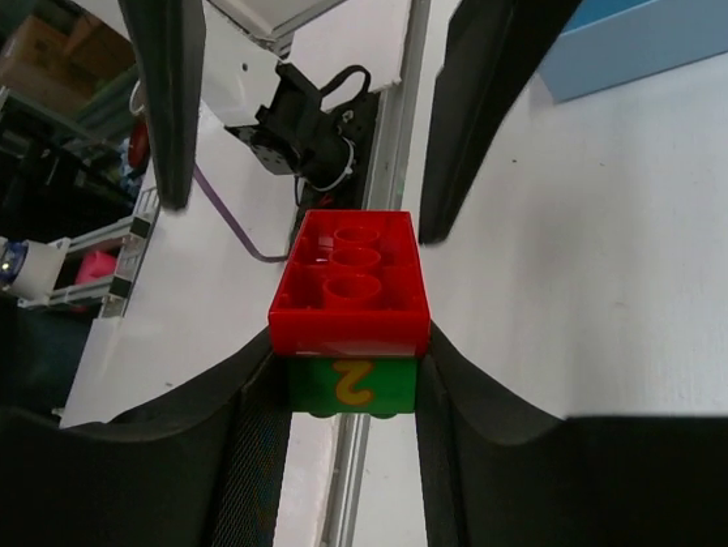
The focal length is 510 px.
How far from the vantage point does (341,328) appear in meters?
0.10

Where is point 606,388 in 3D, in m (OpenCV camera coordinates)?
(0.159, 0.075, 0.330)

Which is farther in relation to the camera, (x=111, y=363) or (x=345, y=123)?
(x=111, y=363)

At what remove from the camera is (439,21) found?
57.8 cm

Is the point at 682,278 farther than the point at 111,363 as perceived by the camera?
No

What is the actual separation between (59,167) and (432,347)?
2401 mm

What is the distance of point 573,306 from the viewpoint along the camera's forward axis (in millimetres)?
363

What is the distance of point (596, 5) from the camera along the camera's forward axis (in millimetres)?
411

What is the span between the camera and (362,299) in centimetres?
10.6

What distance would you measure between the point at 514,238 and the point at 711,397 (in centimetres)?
17.8

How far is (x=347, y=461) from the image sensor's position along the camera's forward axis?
44.5cm

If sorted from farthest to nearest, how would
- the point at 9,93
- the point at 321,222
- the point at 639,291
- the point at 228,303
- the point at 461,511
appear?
the point at 9,93, the point at 228,303, the point at 639,291, the point at 321,222, the point at 461,511

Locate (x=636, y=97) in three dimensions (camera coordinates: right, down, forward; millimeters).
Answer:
(213, -138, 388)

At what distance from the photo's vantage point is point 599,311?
1.149 ft

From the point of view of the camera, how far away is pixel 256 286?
618 millimetres

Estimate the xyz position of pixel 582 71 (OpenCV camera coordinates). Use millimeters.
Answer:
(171, -158, 390)

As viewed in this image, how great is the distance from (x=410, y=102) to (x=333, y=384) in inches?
19.48

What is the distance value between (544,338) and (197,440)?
34.1cm

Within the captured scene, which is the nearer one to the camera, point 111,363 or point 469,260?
point 469,260

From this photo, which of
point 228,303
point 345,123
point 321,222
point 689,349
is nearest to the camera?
point 321,222

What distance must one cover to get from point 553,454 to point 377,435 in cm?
41.3

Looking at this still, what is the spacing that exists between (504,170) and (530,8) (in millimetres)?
346

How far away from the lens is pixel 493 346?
1.288 feet
